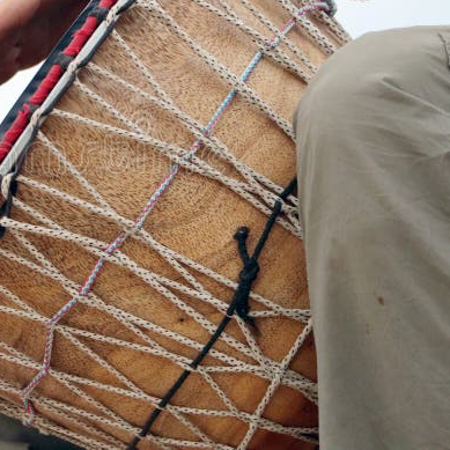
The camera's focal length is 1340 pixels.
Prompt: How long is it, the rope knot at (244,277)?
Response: It's about 5.3cm long.

